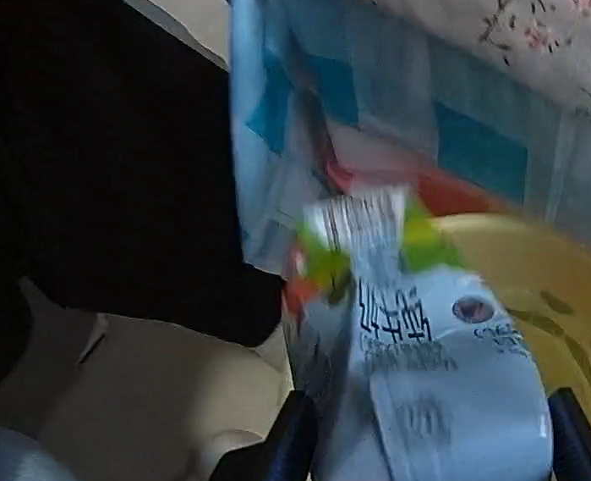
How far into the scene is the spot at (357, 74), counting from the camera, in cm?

22.1 cm

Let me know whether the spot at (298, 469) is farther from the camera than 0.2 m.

nope

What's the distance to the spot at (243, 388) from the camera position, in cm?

56.5 cm

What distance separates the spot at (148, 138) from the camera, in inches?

11.2 in

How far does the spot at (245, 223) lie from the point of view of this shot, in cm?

33.8 cm

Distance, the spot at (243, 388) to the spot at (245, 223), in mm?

286 mm

